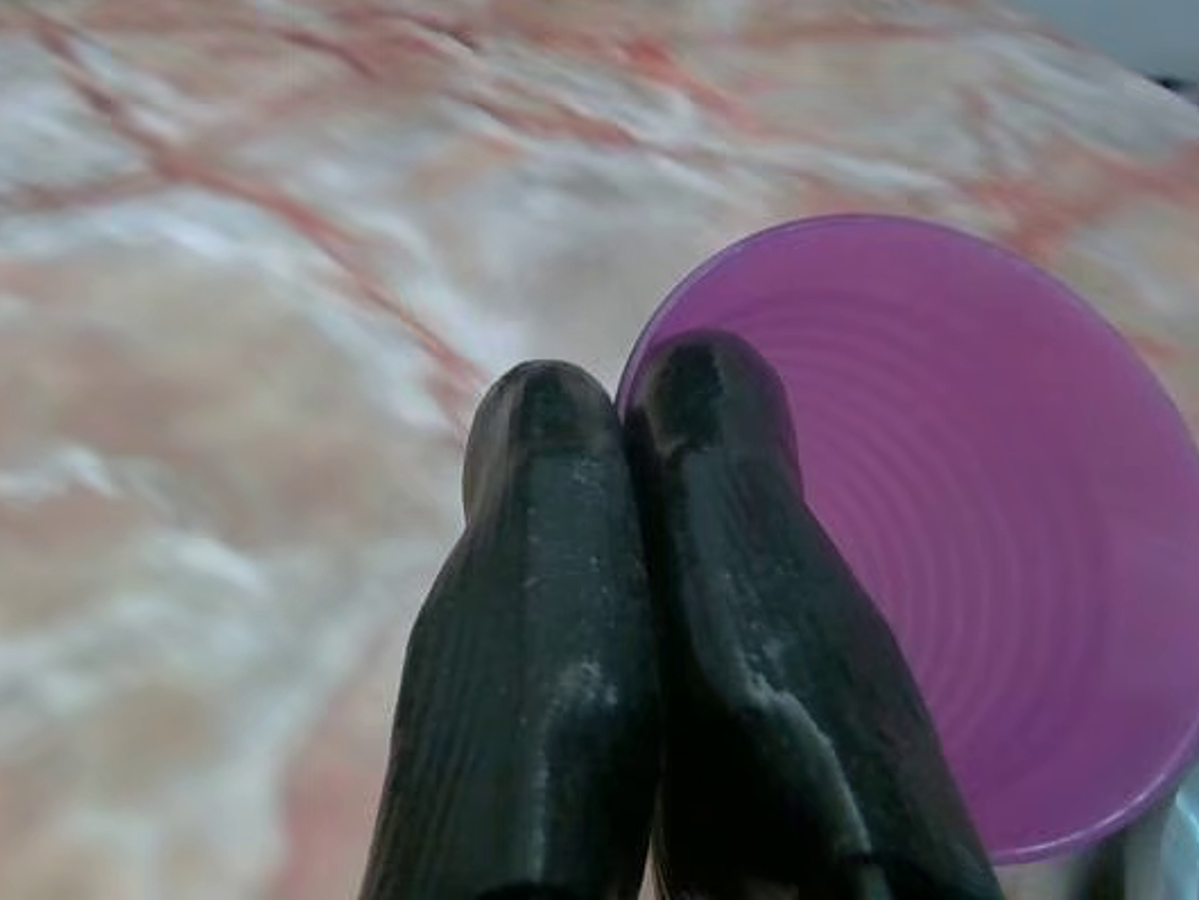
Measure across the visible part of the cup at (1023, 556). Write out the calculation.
Real size ≈ 7.8 cm
Edge pixels: (763, 232), (1187, 759)
Size in pixels = √((1187 − 763)² + (759 − 232)²) = 676 px
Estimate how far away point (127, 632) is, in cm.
24.0
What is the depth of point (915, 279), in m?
0.129
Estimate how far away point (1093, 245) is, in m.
0.459
